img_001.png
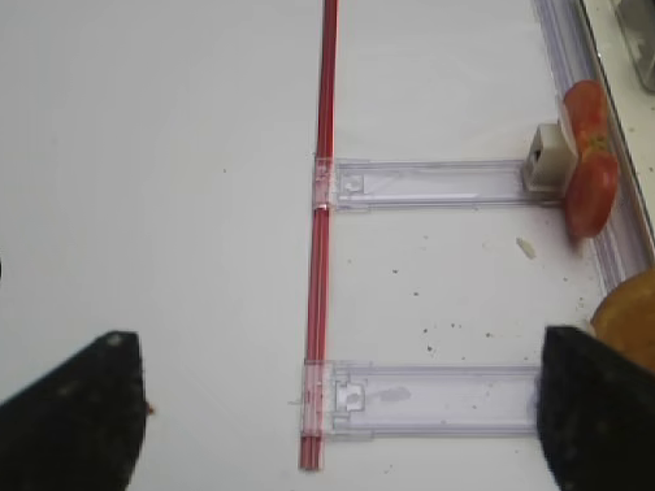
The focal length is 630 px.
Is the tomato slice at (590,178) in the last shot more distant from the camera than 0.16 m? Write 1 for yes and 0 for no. 1
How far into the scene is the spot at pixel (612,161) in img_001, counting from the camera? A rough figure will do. Roughly 0.34 m.
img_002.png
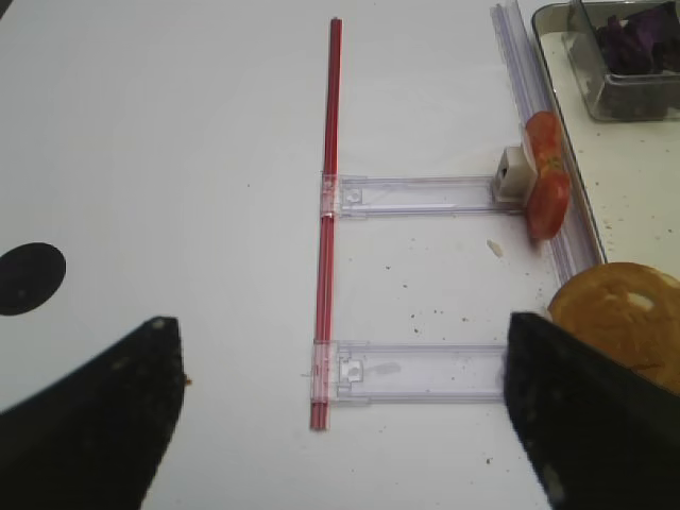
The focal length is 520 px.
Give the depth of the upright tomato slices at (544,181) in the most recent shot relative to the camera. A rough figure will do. Estimated at 0.35 m.
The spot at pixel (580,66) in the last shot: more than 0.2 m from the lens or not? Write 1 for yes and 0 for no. 1
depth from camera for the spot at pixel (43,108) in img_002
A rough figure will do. About 0.49 m from the camera.
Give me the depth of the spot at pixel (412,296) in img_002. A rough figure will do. About 0.36 m from the camera.
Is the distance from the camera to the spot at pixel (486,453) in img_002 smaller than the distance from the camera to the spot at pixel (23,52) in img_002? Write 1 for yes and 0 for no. 1
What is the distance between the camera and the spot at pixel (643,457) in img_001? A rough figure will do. Depth: 0.08 m.
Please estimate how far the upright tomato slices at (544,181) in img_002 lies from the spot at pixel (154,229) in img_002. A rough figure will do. About 0.29 m apart.
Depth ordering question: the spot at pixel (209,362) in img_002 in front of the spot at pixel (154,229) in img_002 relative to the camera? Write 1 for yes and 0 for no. 1
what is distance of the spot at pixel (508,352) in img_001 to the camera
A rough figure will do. 0.34 m or so.
